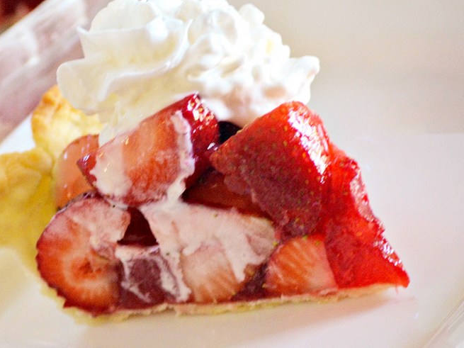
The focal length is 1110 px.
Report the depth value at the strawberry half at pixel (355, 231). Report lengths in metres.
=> 0.263
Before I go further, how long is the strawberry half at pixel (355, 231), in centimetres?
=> 3.3
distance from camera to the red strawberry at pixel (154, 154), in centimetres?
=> 26.3
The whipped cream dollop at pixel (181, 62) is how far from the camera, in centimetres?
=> 27.1
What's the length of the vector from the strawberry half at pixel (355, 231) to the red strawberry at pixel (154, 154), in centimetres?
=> 5.1
